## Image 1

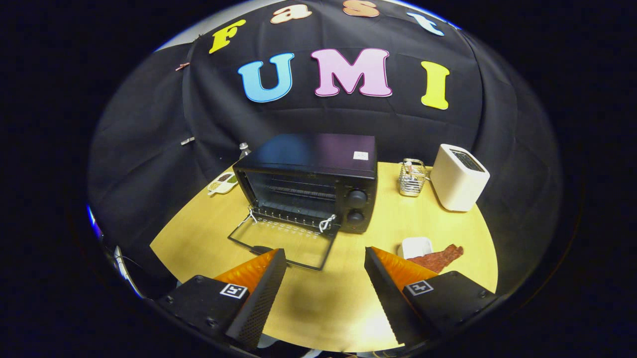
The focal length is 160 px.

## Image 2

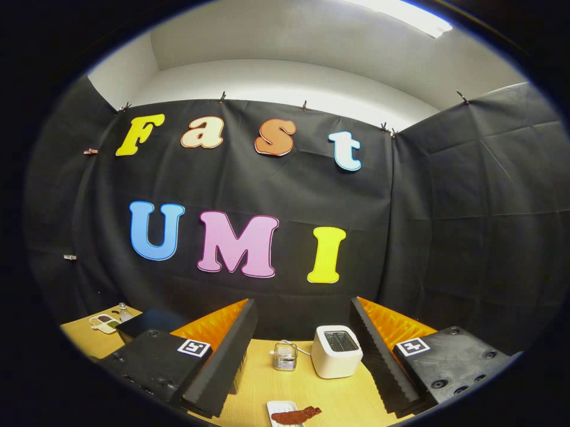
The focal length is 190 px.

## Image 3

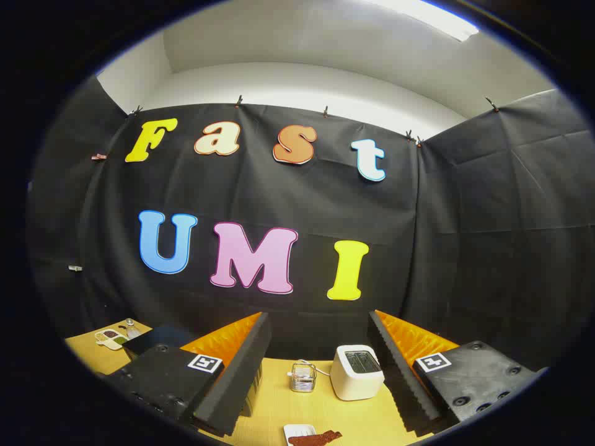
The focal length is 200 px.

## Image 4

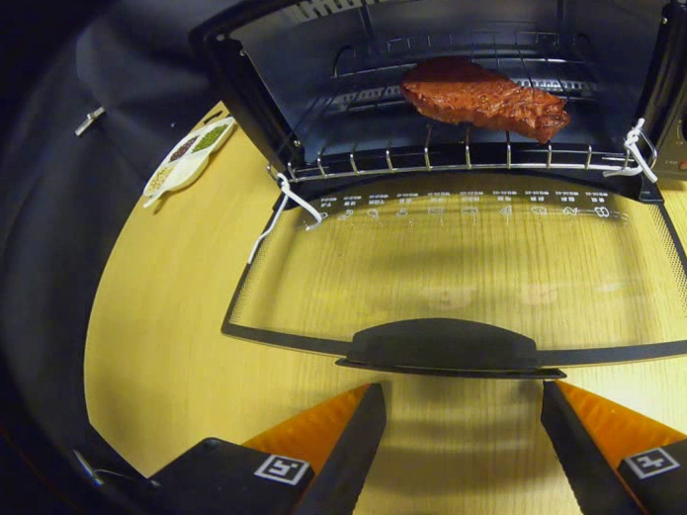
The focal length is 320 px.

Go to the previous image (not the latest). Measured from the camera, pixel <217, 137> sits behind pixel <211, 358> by 0.80 m.
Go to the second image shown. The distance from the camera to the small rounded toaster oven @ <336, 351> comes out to 0.38 m.
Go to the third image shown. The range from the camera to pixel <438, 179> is 0.82 m.
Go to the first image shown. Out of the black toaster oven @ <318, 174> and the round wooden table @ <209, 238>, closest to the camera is the black toaster oven.
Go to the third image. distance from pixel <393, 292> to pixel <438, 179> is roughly 0.69 m
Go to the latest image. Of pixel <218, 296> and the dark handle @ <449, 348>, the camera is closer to the dark handle @ <449, 348>.
